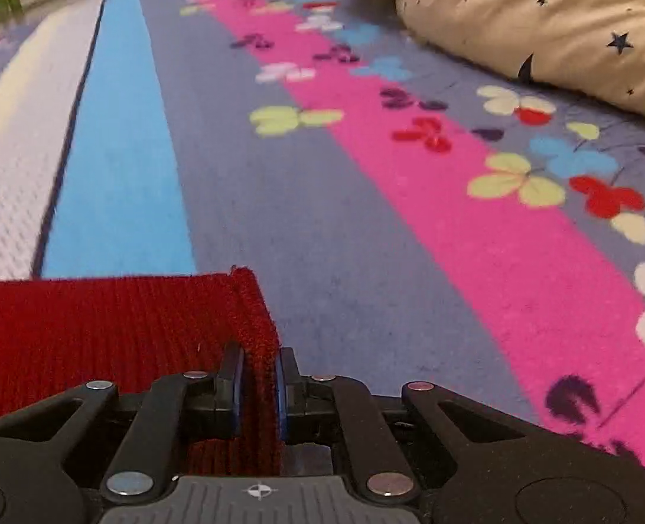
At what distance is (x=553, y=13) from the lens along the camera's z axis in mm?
334

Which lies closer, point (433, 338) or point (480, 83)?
point (433, 338)

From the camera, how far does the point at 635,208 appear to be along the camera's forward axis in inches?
10.46

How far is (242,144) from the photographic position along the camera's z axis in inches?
13.26

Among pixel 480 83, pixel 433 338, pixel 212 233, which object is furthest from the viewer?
pixel 480 83

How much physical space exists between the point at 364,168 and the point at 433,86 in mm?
176

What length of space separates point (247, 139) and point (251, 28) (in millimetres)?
351

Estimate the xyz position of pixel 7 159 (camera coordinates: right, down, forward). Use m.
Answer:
(-0.317, -0.105, 0.360)

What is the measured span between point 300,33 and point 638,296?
0.524m

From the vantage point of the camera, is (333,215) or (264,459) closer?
(264,459)

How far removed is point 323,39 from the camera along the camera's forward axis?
1.735 ft

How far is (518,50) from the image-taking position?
38.2 centimetres

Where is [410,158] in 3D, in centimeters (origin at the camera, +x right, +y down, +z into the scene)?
(6.5, -7.5, 31.5)

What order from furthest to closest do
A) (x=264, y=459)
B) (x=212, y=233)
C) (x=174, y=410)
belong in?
(x=212, y=233) > (x=264, y=459) > (x=174, y=410)

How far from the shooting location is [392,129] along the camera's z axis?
0.347 metres

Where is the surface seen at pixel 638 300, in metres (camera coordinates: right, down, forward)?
(0.186, 0.023, 0.209)

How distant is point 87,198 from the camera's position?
296mm

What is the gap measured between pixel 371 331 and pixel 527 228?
0.127 m

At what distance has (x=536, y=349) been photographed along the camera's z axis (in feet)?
0.635

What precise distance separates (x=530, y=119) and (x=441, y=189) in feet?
0.525

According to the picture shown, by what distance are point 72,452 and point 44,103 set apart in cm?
55.9

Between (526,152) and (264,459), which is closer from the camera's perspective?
(264,459)

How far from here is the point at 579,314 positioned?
0.206 m
